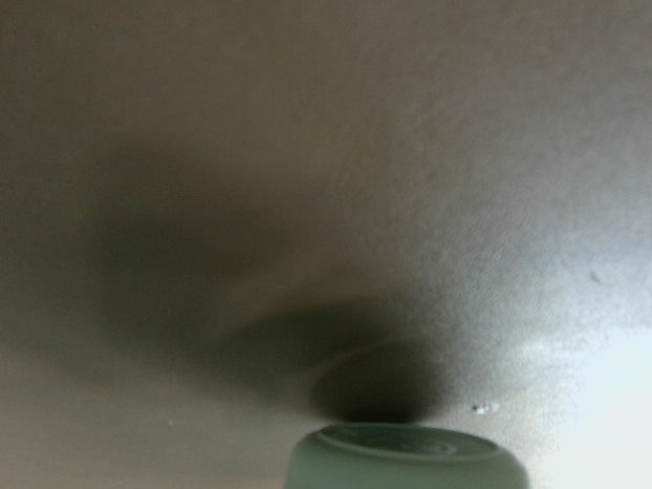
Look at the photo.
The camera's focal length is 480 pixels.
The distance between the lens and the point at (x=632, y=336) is 4.1 inches.
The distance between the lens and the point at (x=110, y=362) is 4.5 inches.
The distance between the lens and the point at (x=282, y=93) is 2.4 inches.
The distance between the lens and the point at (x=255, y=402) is 5.3 inches.
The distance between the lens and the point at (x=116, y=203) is 3.0 inches.
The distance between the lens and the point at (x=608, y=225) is 3.1 inches.
